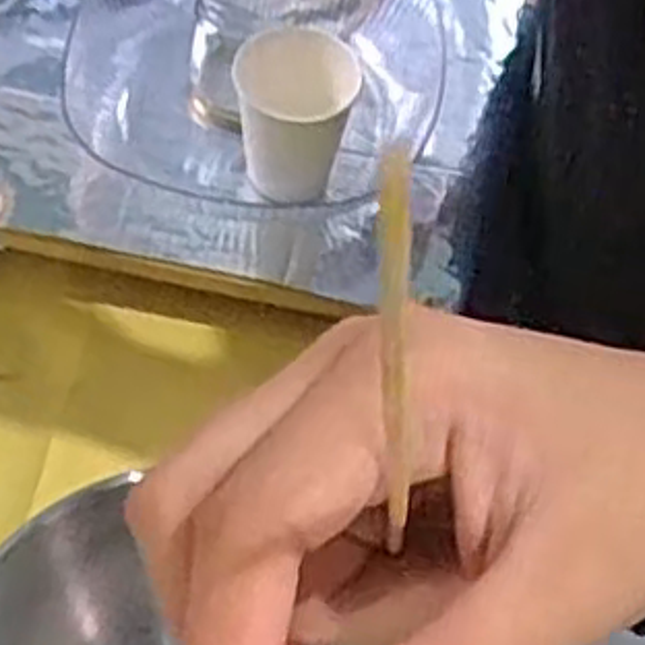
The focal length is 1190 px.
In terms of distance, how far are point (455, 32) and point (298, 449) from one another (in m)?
0.712

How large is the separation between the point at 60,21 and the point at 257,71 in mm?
182

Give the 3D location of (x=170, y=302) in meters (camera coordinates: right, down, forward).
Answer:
(-0.095, -0.012, 0.739)

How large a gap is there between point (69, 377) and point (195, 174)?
0.159 meters

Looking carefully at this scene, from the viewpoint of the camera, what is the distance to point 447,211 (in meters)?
0.766

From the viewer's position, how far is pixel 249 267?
72.1 cm

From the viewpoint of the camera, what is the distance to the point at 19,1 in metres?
0.816

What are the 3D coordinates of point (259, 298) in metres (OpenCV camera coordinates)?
(-0.039, -0.014, 0.727)

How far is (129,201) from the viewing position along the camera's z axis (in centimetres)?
73.9

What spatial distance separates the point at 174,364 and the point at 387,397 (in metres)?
0.560

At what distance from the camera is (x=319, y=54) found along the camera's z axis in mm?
702

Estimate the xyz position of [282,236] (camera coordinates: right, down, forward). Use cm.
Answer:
(-2.5, -5.2, 72.8)

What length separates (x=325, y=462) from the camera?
178 mm

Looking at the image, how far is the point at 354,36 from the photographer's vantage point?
80.3cm

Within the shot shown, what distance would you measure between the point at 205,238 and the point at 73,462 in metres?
0.156

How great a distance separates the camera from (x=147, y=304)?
74.4cm

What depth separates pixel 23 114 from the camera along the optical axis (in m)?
0.761
